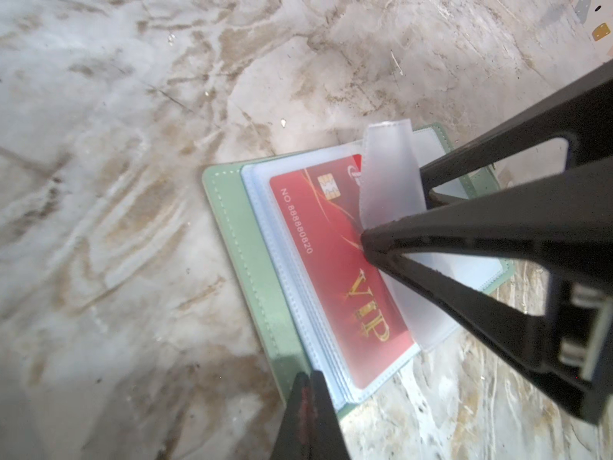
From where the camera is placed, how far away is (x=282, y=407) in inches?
3.69

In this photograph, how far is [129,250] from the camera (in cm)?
9.0

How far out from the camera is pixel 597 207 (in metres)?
0.047

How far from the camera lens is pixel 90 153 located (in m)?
0.094

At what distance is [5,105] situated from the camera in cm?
8.9

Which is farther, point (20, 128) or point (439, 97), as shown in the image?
point (439, 97)

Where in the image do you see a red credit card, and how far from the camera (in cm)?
[327, 259], 10.7 cm

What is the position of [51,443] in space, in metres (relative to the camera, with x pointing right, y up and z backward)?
(-0.070, -0.055, -0.069)

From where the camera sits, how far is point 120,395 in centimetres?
7.7

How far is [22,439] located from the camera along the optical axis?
0.067 m

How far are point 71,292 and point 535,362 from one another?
14.1 centimetres

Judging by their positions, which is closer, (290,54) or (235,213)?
(235,213)

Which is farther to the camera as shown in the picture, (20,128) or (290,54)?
(290,54)

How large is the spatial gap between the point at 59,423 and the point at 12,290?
0.125 ft

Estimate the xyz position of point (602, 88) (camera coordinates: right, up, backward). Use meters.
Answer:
(0.085, 0.038, -0.076)

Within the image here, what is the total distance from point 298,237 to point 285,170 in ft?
0.091

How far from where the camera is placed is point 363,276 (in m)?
0.111

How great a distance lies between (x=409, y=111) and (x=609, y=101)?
4.30 inches

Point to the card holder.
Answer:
(239,238)
